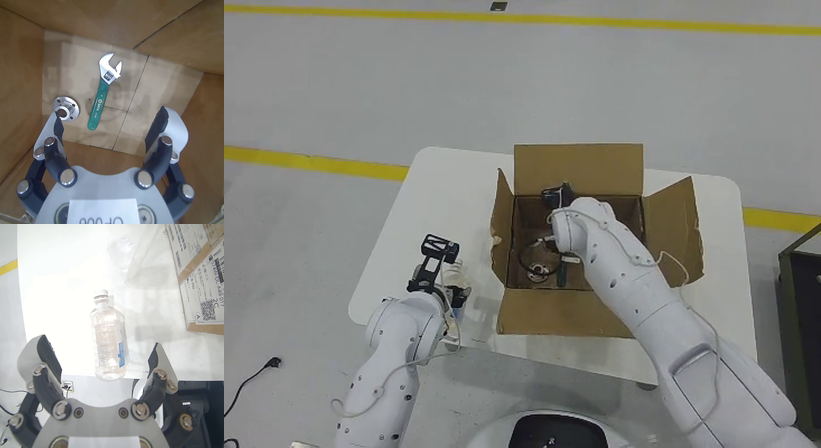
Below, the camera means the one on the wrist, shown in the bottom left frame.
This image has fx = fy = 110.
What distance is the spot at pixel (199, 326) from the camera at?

17.3 centimetres

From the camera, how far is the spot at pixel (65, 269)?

26.0 centimetres

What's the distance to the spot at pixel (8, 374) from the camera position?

111.5 centimetres

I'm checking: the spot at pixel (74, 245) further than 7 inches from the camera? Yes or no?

Yes

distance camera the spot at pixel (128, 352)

24.8 centimetres

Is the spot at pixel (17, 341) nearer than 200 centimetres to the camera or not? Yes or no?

Yes

